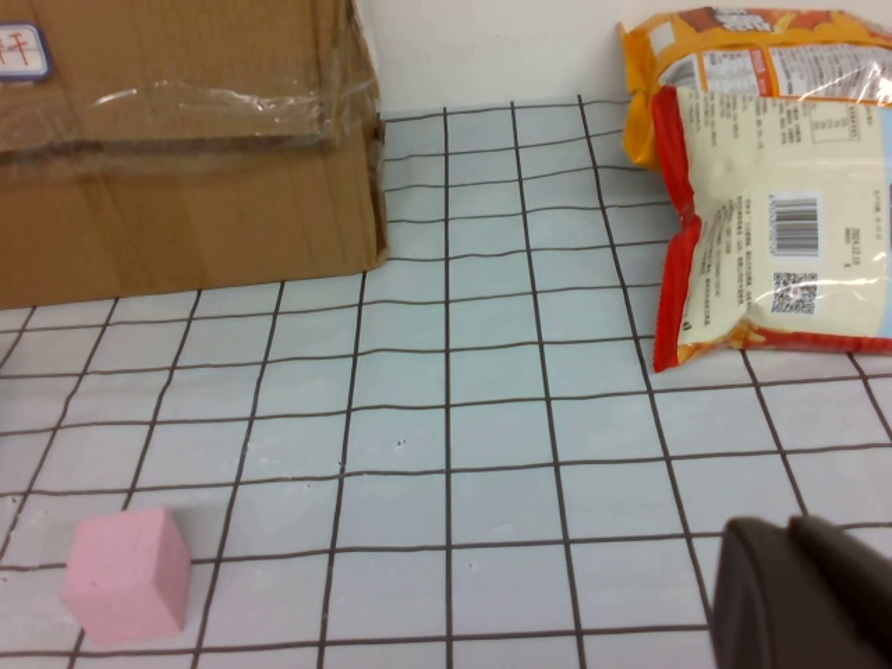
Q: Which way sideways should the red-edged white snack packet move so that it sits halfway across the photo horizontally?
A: left
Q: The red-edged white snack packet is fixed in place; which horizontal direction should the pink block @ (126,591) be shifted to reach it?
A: right
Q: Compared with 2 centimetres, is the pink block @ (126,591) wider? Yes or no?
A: yes
